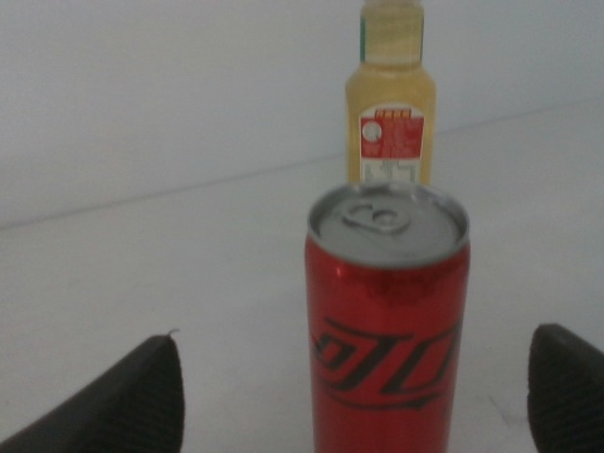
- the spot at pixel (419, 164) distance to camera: 38.9 centimetres
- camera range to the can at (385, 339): 17.0 centimetres
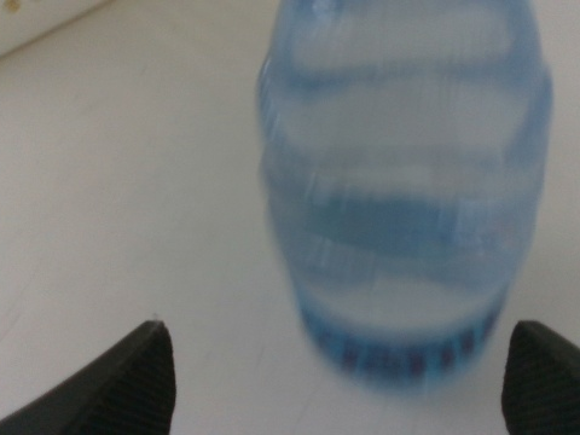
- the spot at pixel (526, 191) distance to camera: 22.4 centimetres
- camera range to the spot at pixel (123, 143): 26.7 centimetres
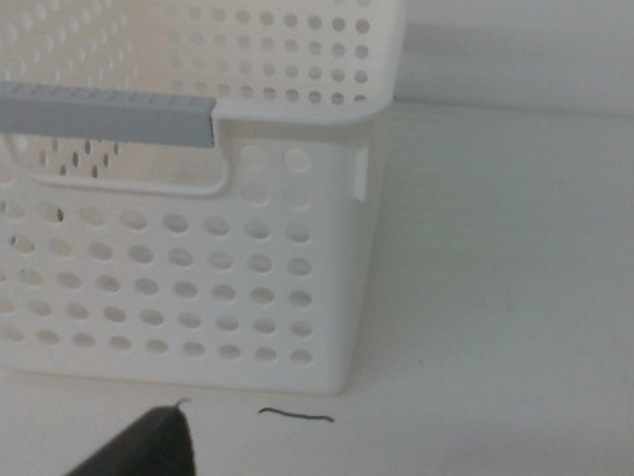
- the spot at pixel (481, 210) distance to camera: 48.6 centimetres
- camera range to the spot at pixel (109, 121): 26.2 centimetres
